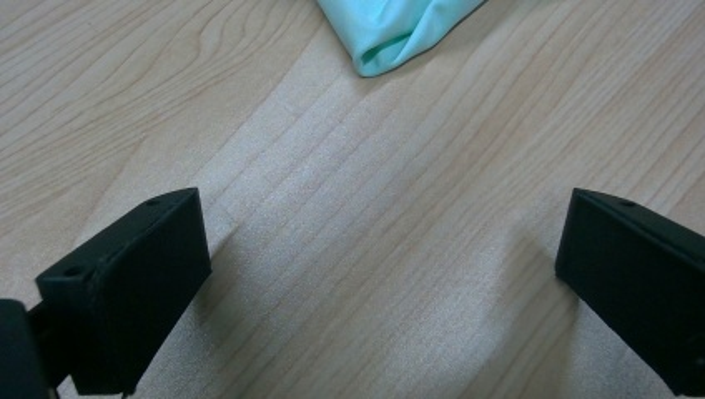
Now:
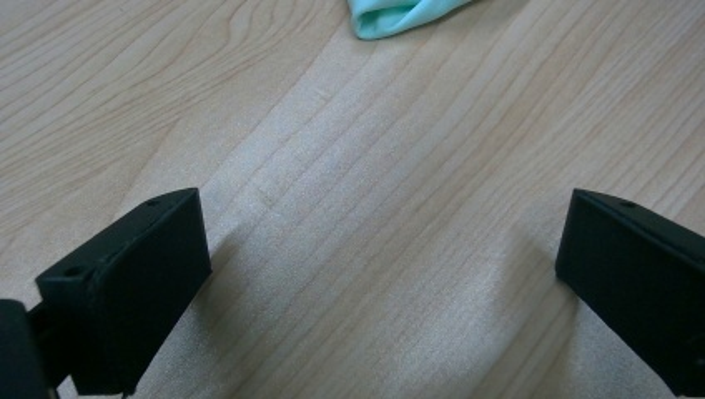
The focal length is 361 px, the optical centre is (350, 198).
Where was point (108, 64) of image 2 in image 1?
[75, 80]
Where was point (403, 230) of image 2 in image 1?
[371, 252]
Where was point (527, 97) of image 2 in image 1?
[502, 110]
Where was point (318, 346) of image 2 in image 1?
[281, 375]
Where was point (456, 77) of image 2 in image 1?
[430, 90]
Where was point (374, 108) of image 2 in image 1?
[345, 124]
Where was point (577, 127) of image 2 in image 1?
[553, 141]
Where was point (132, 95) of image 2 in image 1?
[98, 113]
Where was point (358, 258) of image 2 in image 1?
[324, 282]
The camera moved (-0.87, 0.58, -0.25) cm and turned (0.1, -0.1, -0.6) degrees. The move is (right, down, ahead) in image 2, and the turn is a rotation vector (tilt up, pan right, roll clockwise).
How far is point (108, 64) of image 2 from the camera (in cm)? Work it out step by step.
In image 1: (75, 80)
Lens distortion: small
Without the rotation = (75, 80) rotated by (-0.1, 0.1, 0.6) degrees = (77, 78)
Disparity in x = 77 − 108 = -31 px
Pixels from centre = 77 − 350 = -273 px
Depth = (focal length × move right − pixels from centre × move ahead) ÷ disparity = (361 × (-0.87) − (-273) × (-0.25)) ÷ (-31) = (-314.07 − 68.25) ÷ (-31) = -382.32 ÷ (-31) = 12.3 cm
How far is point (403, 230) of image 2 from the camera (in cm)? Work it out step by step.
In image 1: (371, 252)
Lens distortion: small
Without the rotation = (371, 252) rotated by (-0.1, 0.1, 0.6) degrees = (371, 253)
Disparity in x = 371 − 403 = -32 px
Pixels from centre = 371 − 350 = 21 px
Depth = (focal length × move right − pixels from centre × move ahead) ÷ disparity = (361 × (-0.87) − 21 × (-0.25)) ÷ (-32) = (-314.07 − (-5.25)) ÷ (-32) = -308.82 ÷ (-32) = 9.7 cm
